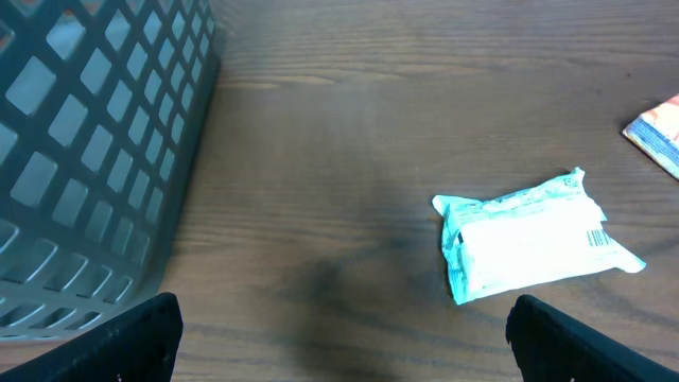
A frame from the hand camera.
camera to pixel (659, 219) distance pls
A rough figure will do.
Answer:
0.26 meters
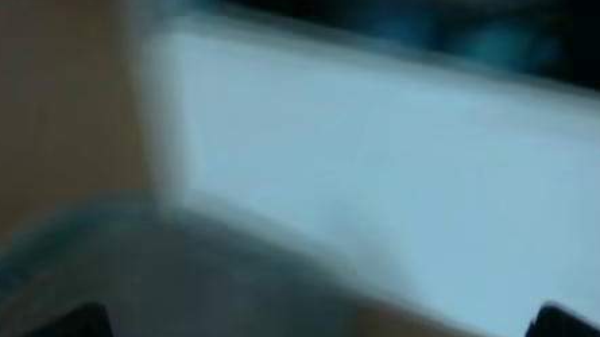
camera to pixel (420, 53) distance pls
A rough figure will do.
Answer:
0.52 meters
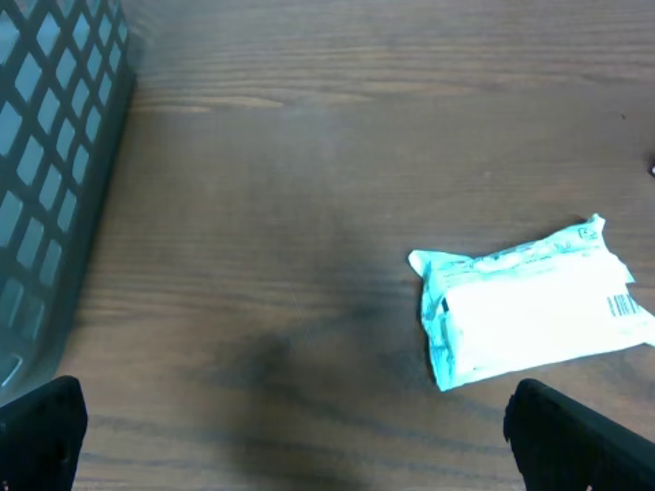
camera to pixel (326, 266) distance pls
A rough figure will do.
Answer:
0.29 meters
